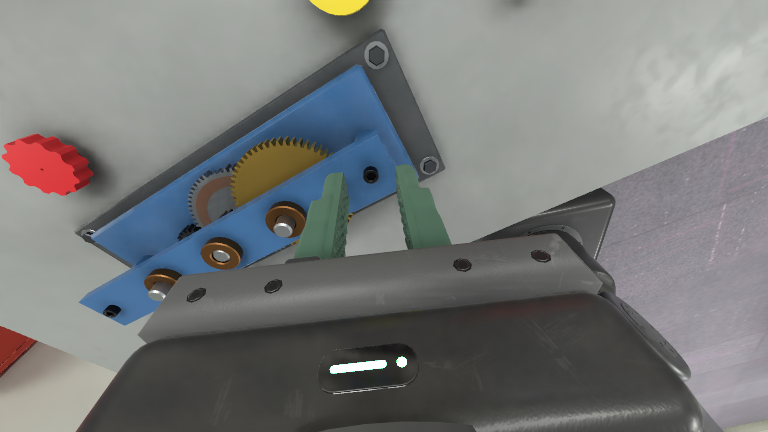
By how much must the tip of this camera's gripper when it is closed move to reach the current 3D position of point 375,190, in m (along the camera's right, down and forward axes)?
(0.002, 0.002, 0.021)

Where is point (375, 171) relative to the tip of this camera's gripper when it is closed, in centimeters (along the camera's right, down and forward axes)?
(0.2, -0.8, 0.7)

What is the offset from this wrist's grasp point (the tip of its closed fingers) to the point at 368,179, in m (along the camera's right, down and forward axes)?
(-0.002, -0.004, 0.011)

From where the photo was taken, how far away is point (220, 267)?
20.4 centimetres

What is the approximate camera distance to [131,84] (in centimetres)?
20.6

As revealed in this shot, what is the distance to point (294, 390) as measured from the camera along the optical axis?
50 millimetres

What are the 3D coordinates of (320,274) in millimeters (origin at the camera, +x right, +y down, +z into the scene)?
(-17, 16, 74)

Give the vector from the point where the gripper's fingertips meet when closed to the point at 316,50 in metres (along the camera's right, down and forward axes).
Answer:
(-0.042, -0.103, 0.038)

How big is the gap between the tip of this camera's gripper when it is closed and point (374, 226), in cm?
13.8

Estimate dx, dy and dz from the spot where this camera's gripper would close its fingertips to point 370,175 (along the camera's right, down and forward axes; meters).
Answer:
(-0.001, -0.007, 0.012)

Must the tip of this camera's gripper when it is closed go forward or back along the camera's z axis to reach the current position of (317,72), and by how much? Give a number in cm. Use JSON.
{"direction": "forward", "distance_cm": 4.0}

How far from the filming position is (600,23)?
20.3 centimetres

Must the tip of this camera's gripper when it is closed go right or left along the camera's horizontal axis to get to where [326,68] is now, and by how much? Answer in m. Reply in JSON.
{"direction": "left", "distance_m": 0.035}

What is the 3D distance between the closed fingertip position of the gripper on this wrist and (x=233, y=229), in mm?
109

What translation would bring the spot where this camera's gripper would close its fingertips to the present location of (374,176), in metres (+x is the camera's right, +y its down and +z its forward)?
(0.001, -0.006, 0.012)

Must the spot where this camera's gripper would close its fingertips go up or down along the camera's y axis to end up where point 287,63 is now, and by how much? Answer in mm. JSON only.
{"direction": "up", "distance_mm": 95}

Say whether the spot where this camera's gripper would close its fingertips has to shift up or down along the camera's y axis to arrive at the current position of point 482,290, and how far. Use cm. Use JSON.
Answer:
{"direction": "down", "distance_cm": 3.7}
